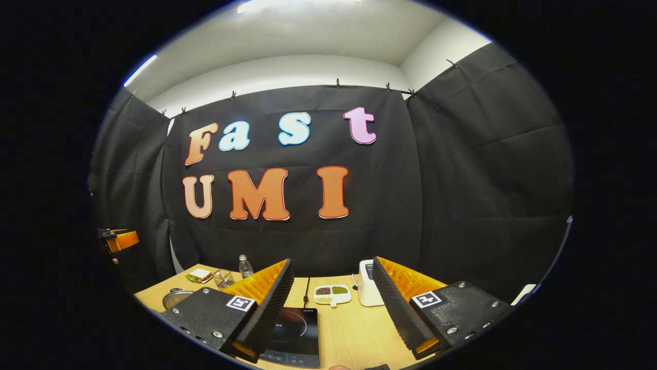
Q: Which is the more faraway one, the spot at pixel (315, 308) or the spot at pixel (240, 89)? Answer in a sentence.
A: When the spot at pixel (315, 308) and the spot at pixel (240, 89) are compared by camera distance, the farther is the spot at pixel (240, 89).
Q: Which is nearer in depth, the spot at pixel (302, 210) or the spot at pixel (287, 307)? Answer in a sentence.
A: Weighing the spot at pixel (302, 210) against the spot at pixel (287, 307) for camera distance, the nearer is the spot at pixel (287, 307).
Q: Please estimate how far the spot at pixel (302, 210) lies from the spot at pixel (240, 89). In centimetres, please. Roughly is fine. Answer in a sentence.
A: The straight-line distance between the spot at pixel (302, 210) and the spot at pixel (240, 89) is 118 centimetres.
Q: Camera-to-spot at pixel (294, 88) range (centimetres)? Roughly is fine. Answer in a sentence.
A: Looking through the camera, the spot at pixel (294, 88) is about 93 centimetres away.
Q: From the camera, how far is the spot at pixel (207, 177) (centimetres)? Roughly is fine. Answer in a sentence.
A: From the lens, the spot at pixel (207, 177) is about 82 centimetres away.
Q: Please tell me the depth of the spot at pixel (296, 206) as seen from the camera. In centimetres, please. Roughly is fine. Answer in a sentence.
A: As far as I can tell, the spot at pixel (296, 206) is 87 centimetres from the camera.
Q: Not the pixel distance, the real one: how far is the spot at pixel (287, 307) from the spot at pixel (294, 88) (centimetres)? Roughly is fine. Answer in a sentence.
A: The Euclidean distance from the spot at pixel (287, 307) to the spot at pixel (294, 88) measures 140 centimetres.
